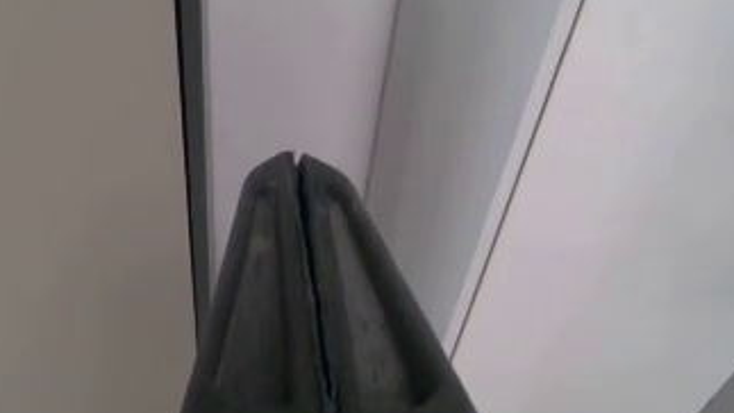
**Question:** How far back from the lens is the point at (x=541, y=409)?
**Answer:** 0.663 meters

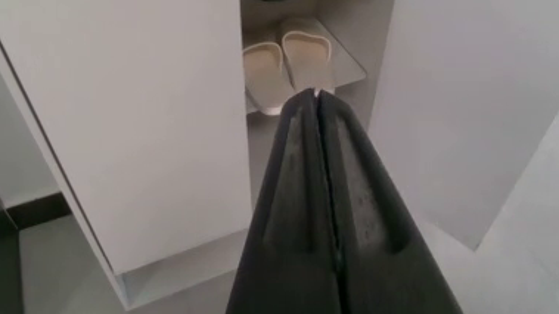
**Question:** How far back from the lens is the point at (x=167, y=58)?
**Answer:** 0.533 meters

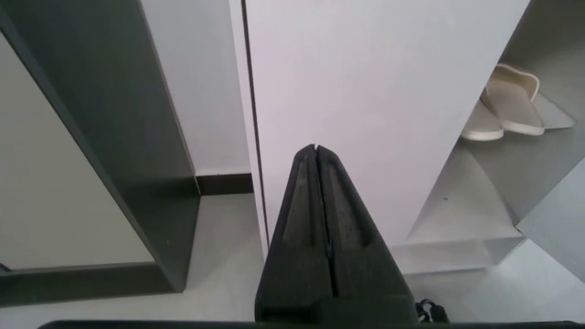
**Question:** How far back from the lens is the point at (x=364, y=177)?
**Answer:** 0.394 meters

